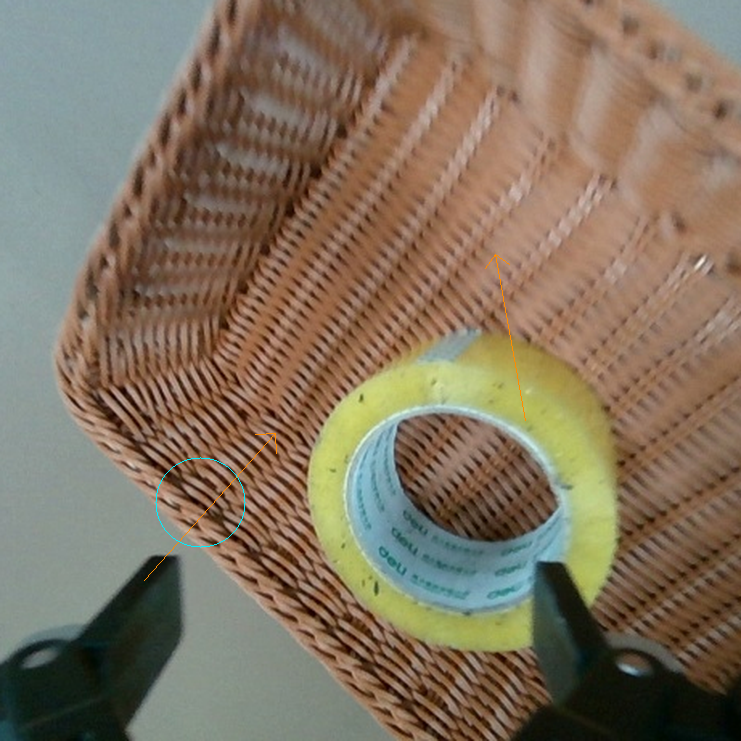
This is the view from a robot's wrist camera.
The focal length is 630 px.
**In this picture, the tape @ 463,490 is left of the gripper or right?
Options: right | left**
right

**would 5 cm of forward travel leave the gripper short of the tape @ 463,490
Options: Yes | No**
Yes

